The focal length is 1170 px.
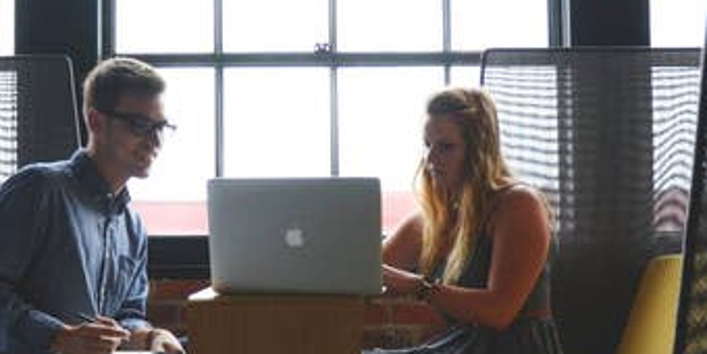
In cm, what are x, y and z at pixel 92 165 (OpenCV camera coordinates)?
(-55, -2, 243)

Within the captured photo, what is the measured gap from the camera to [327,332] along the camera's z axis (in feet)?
6.96

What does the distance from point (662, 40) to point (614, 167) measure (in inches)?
28.1

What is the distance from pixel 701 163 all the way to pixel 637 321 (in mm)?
1757

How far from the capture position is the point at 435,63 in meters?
3.37

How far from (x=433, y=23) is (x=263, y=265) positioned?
1.44 m

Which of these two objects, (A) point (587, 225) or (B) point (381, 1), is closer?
(A) point (587, 225)

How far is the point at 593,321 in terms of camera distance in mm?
2860

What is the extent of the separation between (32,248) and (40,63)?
29.7 inches

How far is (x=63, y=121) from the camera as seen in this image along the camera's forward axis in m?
2.87

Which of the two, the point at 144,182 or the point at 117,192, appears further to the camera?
the point at 144,182

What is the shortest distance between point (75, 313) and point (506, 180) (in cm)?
98

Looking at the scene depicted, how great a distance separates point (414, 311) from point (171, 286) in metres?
0.67

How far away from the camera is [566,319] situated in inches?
113

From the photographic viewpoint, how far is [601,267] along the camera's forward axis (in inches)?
113

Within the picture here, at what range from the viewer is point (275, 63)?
338 centimetres

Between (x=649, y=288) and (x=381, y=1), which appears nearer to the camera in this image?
(x=649, y=288)

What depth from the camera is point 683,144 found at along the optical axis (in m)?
2.83

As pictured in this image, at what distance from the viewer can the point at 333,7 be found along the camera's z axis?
3379 mm

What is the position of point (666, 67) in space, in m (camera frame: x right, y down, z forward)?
(0.75, -0.26, 2.86)

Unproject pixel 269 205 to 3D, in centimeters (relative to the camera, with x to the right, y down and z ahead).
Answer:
(-15, 5, 214)
